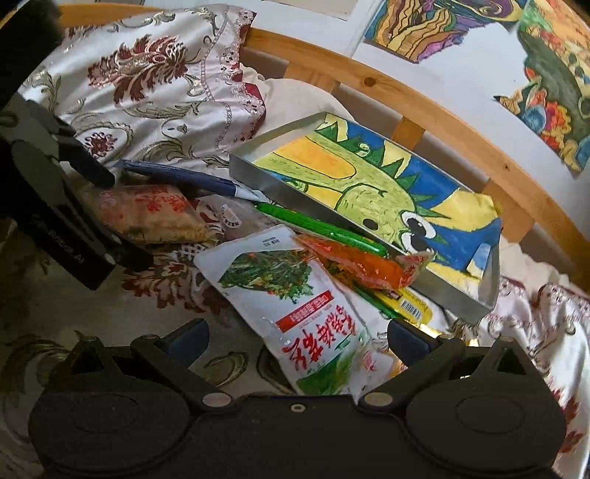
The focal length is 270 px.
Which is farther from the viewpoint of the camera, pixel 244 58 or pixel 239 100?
pixel 244 58

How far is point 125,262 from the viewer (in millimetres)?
148

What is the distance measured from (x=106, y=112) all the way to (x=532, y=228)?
703 mm

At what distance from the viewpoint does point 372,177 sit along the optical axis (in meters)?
0.404

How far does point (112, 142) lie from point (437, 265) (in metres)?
0.407

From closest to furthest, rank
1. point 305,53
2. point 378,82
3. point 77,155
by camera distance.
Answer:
point 77,155 → point 378,82 → point 305,53

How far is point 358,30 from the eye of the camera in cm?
43.1

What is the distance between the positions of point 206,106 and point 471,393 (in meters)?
0.410

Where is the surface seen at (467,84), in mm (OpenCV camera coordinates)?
(324, -327, 378)

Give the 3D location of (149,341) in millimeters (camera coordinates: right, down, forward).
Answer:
(-52, 30, 83)

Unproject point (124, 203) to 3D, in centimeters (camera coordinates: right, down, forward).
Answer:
(-13.7, -4.0, 18.4)

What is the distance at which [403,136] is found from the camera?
0.435 m

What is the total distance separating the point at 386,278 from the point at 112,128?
33.0 centimetres

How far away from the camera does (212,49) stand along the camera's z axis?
0.399 metres

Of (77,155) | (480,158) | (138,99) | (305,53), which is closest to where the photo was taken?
(77,155)

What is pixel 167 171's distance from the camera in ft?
0.813

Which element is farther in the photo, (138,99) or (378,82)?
(378,82)

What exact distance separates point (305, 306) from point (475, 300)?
184mm

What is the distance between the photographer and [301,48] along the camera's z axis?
1.477 feet

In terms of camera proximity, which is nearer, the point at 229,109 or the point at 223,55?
the point at 229,109

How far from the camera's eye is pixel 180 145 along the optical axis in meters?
0.308

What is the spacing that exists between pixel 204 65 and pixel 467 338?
571mm

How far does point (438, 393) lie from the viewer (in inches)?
2.11
